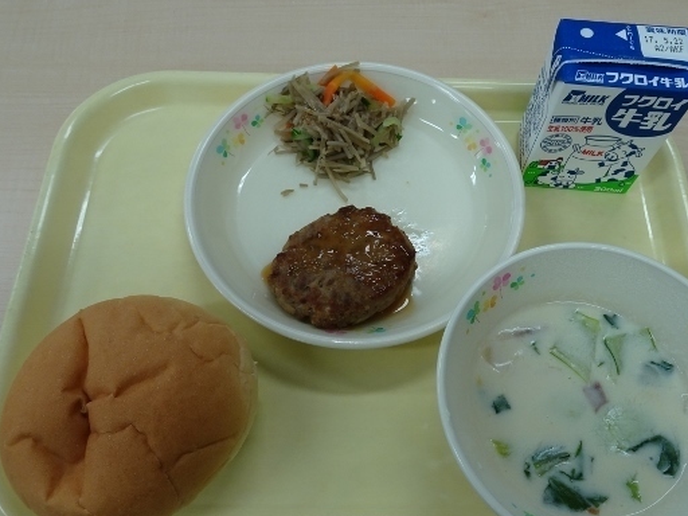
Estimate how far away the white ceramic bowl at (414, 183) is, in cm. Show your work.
Edge pixels: (183, 204), (525, 204)
Physical size ≈ 18.1 cm
Apparent size = 525 - 183 = 342 px
Focal length ≈ 600 px
Depth = focal length · physical size / apparent size = 600 · 18.1 / 342 = 31.8 cm
